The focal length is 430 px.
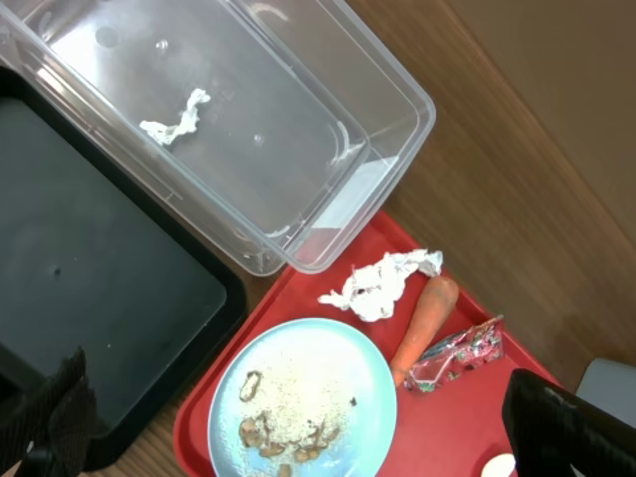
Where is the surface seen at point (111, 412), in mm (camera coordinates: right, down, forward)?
(-169, 143, 343)

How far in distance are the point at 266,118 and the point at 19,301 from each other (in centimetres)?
26.4

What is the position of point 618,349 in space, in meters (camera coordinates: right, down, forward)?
(0.408, 0.151, 0.598)

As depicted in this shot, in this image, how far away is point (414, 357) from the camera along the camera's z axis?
1.444ft

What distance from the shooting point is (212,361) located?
1.237 feet

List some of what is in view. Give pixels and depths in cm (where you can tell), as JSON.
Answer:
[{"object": "clear tub", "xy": [206, 119]}, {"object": "plate", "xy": [367, 390], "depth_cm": 43.0}, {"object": "black tray", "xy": [20, 265], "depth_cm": 32.5}]

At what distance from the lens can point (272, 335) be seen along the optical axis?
39.2cm

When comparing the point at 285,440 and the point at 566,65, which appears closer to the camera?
the point at 285,440

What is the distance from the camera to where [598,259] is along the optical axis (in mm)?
591

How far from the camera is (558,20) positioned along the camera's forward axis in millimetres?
590

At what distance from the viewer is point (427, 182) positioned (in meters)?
0.488

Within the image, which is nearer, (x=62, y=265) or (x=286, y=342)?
(x=62, y=265)

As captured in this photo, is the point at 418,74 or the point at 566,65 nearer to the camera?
the point at 418,74

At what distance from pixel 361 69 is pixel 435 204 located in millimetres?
186

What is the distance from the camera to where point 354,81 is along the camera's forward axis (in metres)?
0.393

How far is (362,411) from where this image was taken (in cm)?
42.9

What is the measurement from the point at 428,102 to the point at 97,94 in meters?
0.275

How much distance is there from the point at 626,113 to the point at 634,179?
0.315 feet
